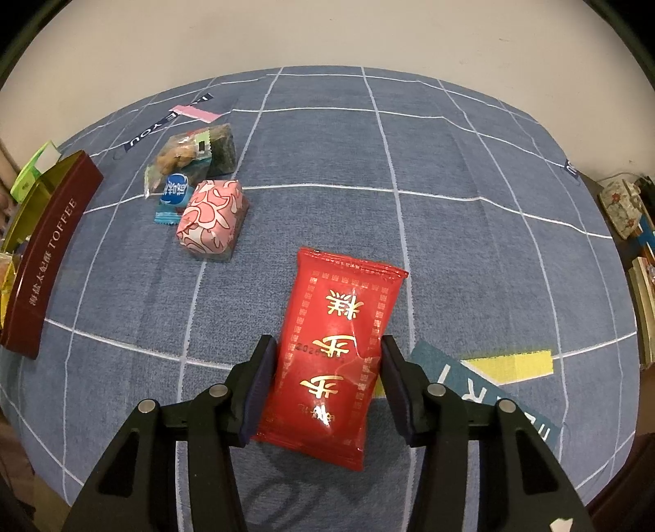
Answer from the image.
Calculate the distance from the surface at (522,254) to the surface at (399,464). Answer in cm.

Roughly 16.9 centimetres.

Calculate the distance from the surface at (517,386) to the surface at (375,287). Answer in cm.

Roughly 11.2 centimetres.

Calculate the distance from the surface at (366,109) to the surface at (460,392). Answer in cm.

Roughly 27.1 centimetres.

